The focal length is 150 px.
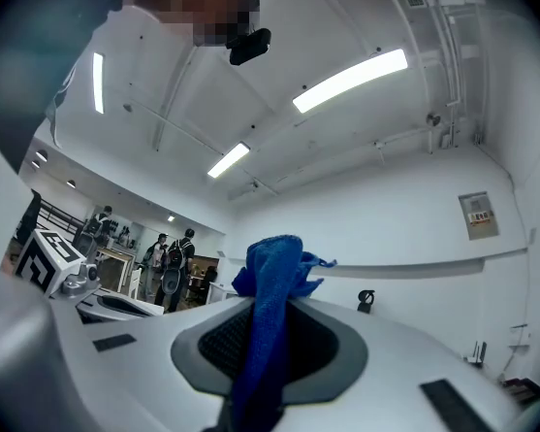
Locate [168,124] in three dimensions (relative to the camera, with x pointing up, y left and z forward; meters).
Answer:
(1.873, 2.058, 2.383)

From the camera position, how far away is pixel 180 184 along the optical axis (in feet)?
11.294

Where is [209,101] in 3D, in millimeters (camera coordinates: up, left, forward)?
(1874, 975, 1972)

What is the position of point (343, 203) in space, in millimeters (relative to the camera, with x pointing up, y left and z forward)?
(206, -1156, 2159)

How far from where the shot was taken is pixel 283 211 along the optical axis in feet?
10.137

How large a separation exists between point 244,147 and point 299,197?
1.442 metres

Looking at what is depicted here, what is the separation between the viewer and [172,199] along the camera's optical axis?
3.262 metres

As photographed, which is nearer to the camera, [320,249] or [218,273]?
[320,249]

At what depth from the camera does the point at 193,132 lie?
2.561 metres

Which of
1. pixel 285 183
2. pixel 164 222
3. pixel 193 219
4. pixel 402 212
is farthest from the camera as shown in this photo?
pixel 164 222

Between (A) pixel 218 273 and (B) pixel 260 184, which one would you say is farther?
(A) pixel 218 273

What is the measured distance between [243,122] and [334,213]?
2.144m

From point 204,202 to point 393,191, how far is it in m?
4.123

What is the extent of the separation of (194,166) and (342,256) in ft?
12.624

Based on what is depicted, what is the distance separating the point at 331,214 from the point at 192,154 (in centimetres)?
325.9

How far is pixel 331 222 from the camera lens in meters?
2.197

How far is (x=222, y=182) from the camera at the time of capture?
3.914m

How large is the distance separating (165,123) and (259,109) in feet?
6.491

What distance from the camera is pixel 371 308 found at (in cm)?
137.0

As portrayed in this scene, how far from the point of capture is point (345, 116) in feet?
5.682

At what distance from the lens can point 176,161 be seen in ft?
11.123

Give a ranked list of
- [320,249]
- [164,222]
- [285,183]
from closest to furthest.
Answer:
[320,249] → [285,183] → [164,222]

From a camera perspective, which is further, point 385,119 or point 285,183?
point 285,183
